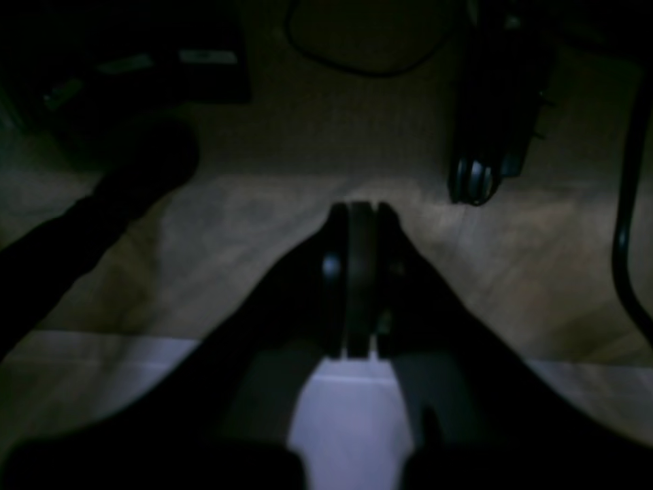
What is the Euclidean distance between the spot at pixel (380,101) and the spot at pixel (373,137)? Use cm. Just about 2.6 cm.
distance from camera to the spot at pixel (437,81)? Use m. The depth is 0.238 m.
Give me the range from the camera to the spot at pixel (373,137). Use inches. 10.5 in from the camera.
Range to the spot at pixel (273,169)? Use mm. Close to 295 mm.
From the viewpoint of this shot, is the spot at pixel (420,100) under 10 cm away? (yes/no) no
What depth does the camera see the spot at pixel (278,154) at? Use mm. Somewhere near 287 mm.
